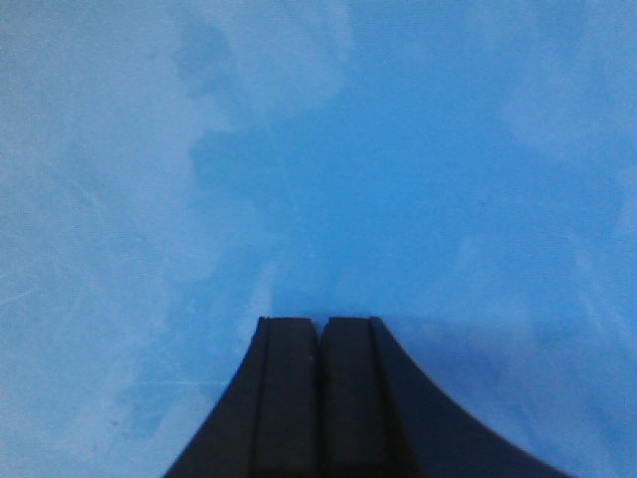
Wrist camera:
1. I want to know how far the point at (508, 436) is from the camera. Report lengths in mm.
I'd say 125 mm.
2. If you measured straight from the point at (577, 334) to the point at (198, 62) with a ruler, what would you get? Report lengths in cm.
Around 11.4 cm.
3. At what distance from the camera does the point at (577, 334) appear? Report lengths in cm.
Close to 12.3 cm.
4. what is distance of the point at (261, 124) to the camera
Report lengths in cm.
About 12.0 cm from the camera.
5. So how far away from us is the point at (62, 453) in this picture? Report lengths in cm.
Roughly 13.0 cm from the viewpoint.
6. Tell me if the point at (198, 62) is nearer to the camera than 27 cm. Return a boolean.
true
